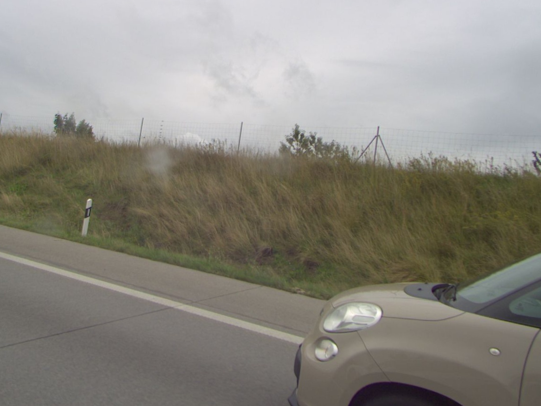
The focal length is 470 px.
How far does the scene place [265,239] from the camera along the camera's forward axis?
13.6 metres

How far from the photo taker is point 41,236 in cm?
1083

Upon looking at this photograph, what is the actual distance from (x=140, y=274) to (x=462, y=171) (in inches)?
422

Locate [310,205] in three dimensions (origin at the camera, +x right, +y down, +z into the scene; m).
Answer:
(1.15, 0.06, 14.37)

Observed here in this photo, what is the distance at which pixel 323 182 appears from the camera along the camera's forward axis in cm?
1540

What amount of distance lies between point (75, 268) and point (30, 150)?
53.6 ft

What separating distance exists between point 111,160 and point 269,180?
24.6ft

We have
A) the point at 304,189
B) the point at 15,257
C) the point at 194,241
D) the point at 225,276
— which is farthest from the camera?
the point at 304,189

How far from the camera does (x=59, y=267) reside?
7.43 m

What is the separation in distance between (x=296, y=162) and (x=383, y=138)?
2973 mm

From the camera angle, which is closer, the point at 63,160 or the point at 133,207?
the point at 133,207

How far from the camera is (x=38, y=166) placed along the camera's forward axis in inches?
784

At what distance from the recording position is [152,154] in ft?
62.2

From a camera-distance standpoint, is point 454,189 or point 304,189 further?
point 304,189

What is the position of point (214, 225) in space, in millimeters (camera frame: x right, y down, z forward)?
(-1670, 650, 13673)

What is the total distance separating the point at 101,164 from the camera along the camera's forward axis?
19000 millimetres

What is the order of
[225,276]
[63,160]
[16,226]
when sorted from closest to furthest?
[225,276] → [16,226] → [63,160]

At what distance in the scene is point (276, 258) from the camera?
12.9 m

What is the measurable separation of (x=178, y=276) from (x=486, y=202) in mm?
9255

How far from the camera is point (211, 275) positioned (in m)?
9.07

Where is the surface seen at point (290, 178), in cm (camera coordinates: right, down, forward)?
(63, -80, 1598)

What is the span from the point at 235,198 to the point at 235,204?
0.23m

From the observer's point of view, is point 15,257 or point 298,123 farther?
point 298,123
